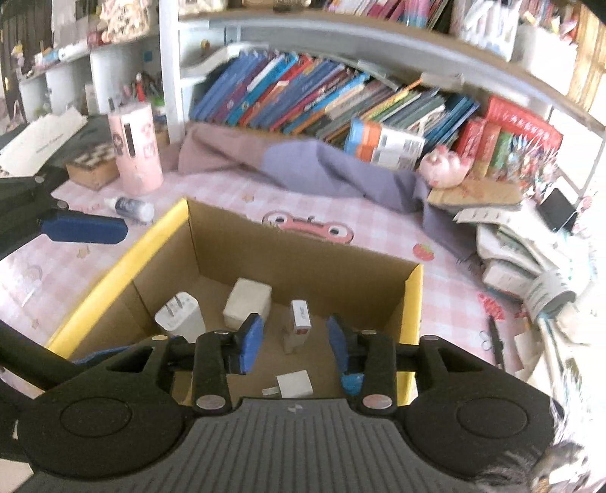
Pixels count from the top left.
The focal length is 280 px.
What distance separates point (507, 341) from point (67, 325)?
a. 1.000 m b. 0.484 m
b. 0.484 m
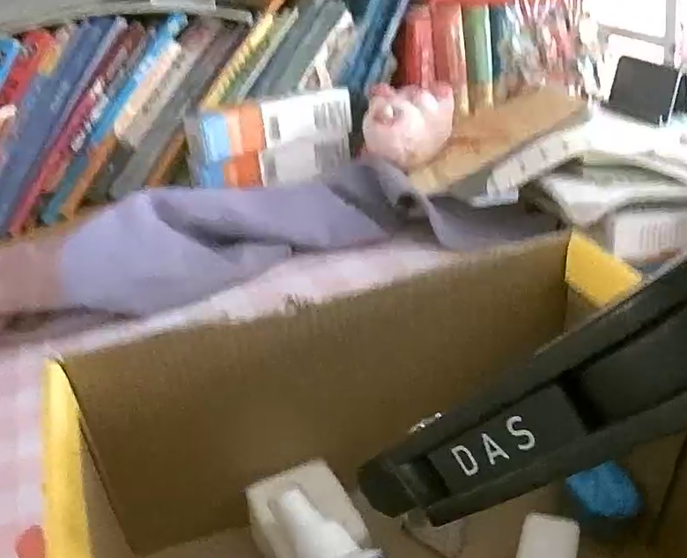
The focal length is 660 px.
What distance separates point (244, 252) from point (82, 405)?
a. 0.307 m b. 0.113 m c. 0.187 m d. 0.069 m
a. 0.307 m
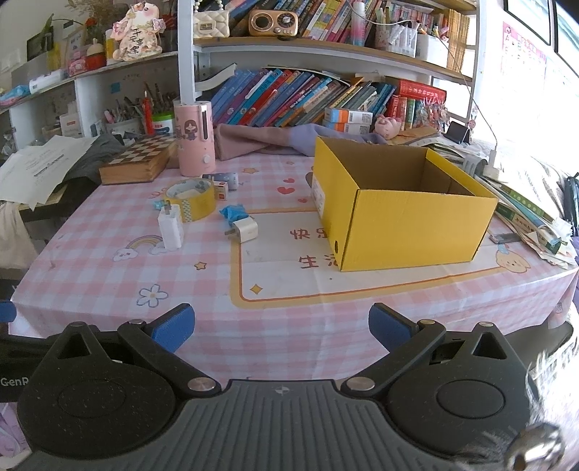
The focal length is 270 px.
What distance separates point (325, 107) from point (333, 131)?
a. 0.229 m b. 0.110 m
b. 0.110 m
